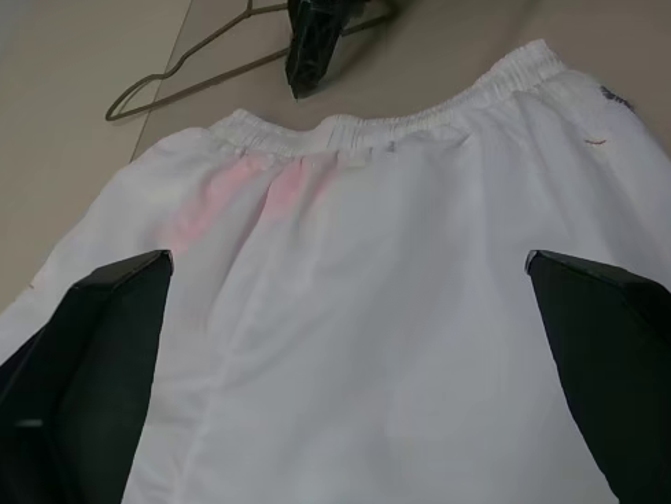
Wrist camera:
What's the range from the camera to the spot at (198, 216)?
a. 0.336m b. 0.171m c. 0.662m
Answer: a.
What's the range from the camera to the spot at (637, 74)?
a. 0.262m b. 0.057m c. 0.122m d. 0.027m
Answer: a.
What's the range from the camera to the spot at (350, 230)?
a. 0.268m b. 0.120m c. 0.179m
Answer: a.
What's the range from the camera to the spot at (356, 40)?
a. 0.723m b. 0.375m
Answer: b.
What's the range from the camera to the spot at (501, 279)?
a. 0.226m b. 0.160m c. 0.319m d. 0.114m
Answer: a.
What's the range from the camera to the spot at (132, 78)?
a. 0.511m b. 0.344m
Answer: a.
